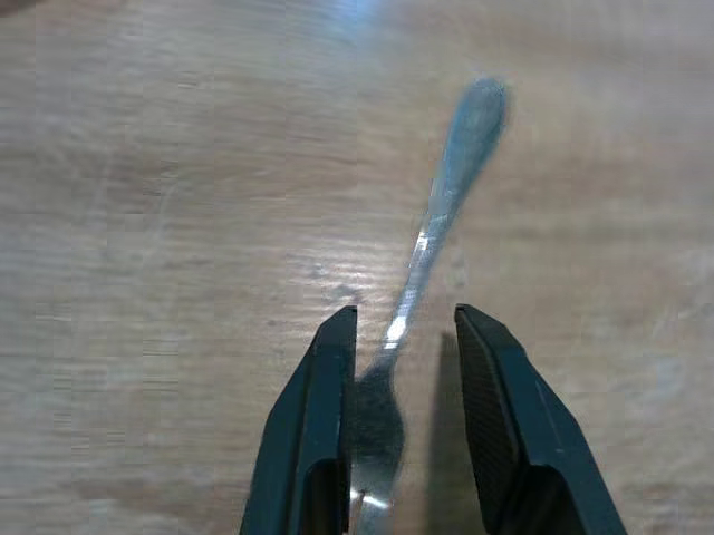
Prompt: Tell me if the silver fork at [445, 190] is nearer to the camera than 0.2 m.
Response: Yes.

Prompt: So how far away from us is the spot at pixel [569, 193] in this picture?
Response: 132 mm.

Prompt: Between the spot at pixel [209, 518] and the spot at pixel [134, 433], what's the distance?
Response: 24 mm.

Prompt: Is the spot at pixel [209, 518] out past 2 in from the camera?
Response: Yes.

